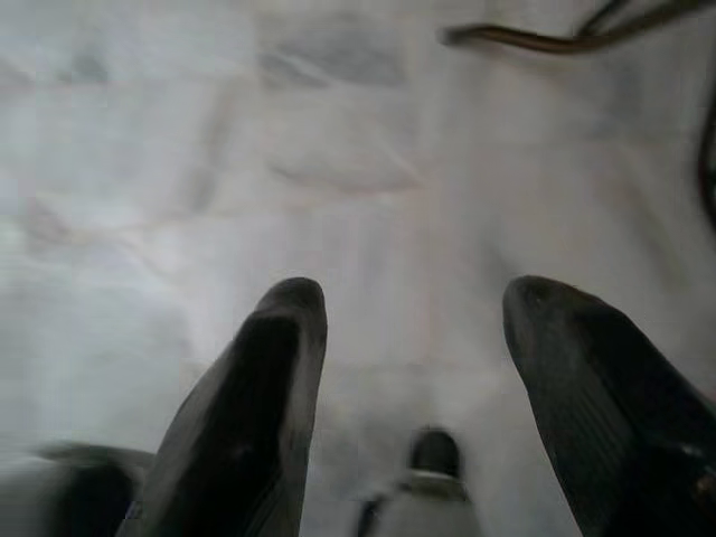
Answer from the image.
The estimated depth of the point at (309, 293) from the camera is 9.0 cm.
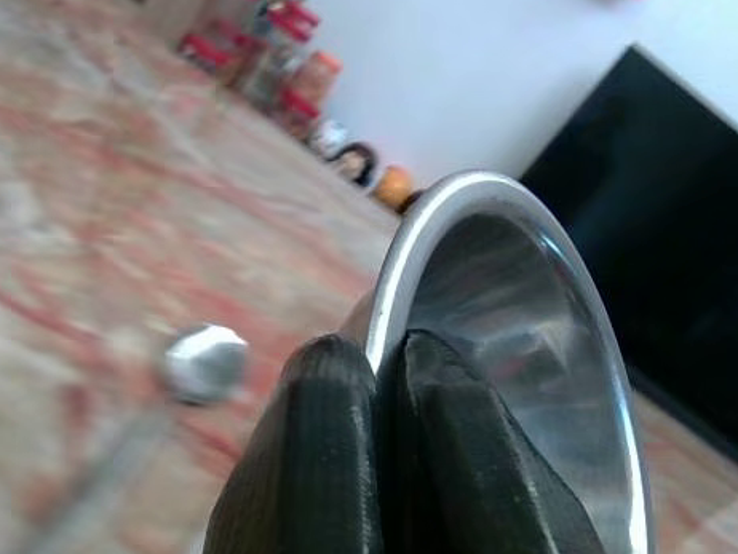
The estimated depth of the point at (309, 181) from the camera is 79.2 cm.
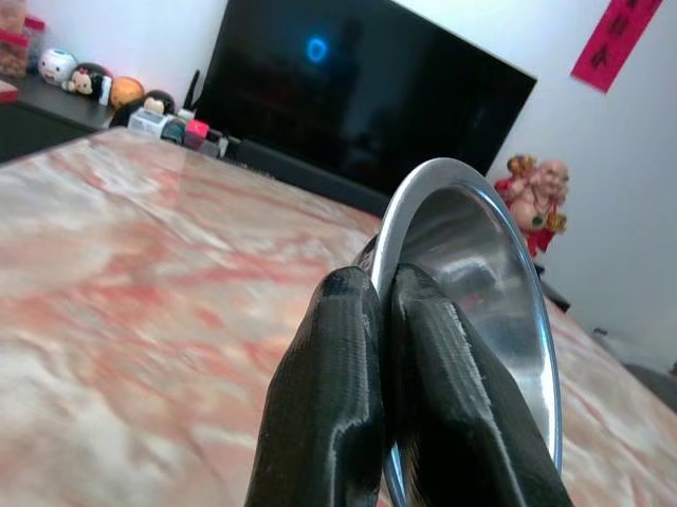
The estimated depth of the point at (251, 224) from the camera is 58.6 cm.
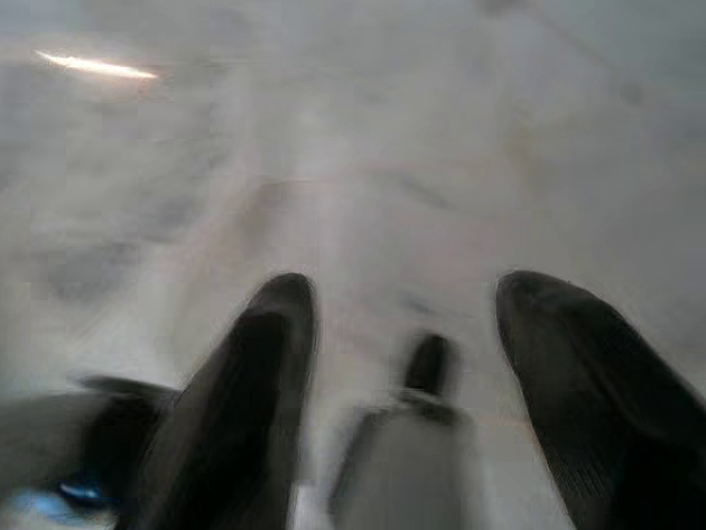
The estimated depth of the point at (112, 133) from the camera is 83.1 cm.
